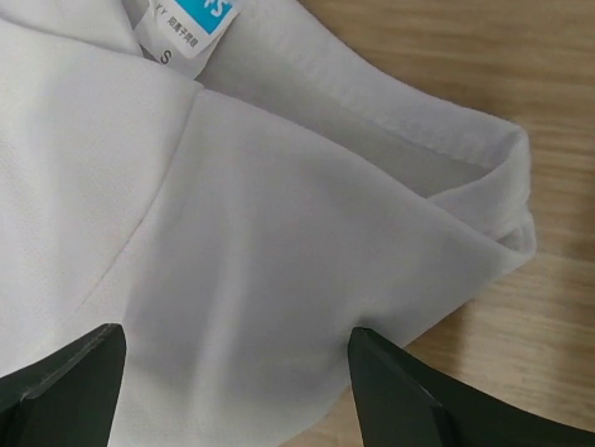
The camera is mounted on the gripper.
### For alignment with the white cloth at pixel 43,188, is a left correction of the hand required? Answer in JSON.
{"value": true}

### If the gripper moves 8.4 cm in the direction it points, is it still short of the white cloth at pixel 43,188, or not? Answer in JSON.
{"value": false}

